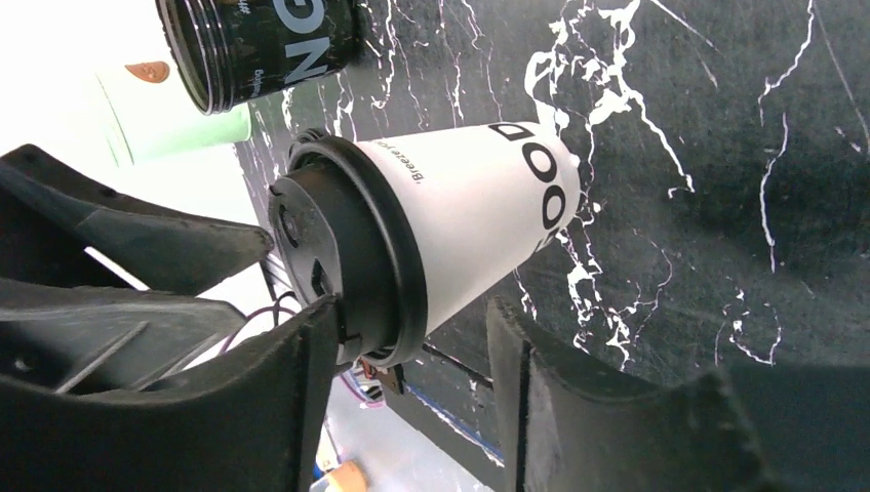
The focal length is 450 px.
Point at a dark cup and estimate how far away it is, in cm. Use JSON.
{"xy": [251, 46], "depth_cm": 25.0}
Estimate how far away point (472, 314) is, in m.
0.318
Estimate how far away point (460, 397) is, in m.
0.385
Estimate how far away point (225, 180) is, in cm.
68.4
